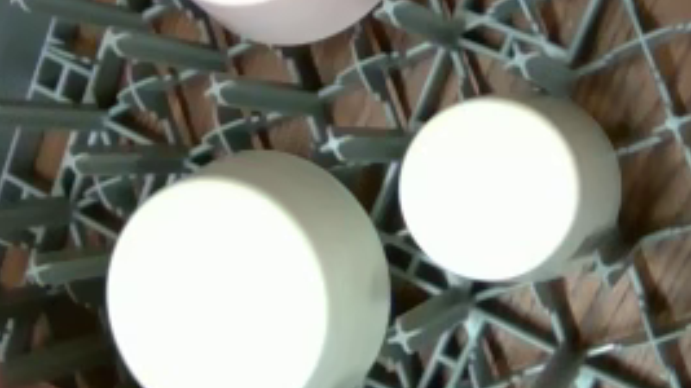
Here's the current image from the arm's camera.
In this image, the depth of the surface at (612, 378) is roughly 34.8 cm.
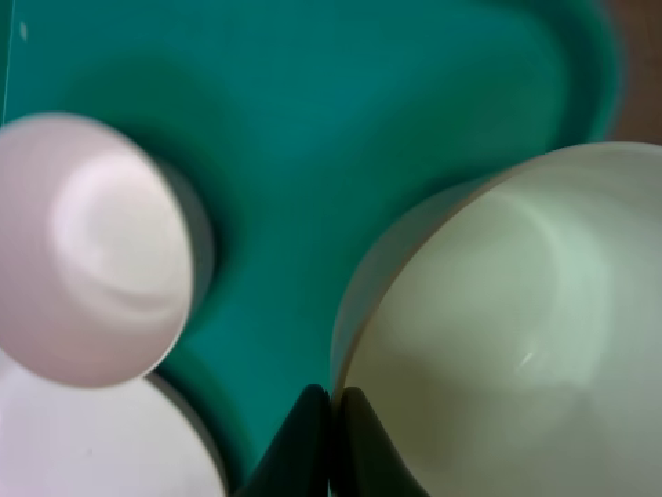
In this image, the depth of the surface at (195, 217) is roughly 21.6 cm.
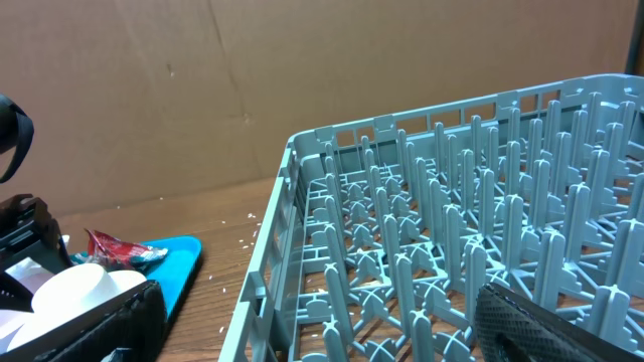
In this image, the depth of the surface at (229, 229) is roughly 50.1 cm.
